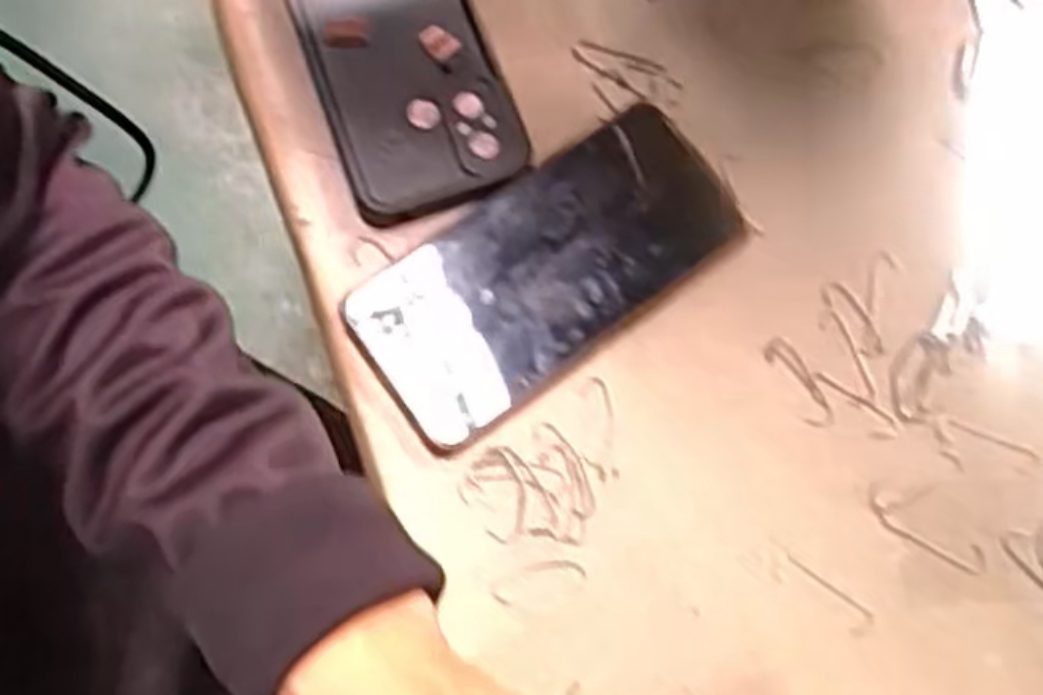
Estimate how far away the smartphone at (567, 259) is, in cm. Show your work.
Edge pixels: (385, 388), (703, 156)
Physical span across the line of sight ≈ 16.8 cm
Span in pixels = √((703 − 385)² + (388 − 156)²) = 394 px
Focal length ≈ 1030 px
Distance = focal length × physical span ÷ span in pixels = 1030 × 16.8 ÷ 394 = 43.9 cm
